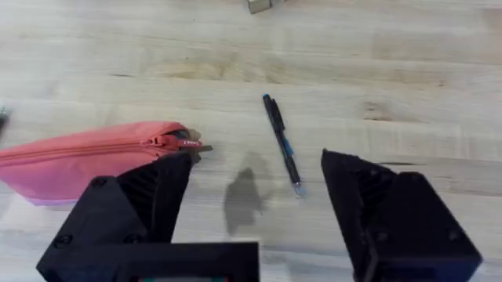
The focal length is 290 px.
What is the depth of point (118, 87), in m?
0.42
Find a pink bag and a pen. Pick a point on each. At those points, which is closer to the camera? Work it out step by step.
Pink bag: at (49, 168), depth ~ 31.0 cm
Pen: at (271, 105), depth ~ 39.4 cm
Comparison: 31.0 < 39.4
Closer: pink bag
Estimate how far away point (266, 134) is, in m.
0.39
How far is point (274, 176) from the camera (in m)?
0.38
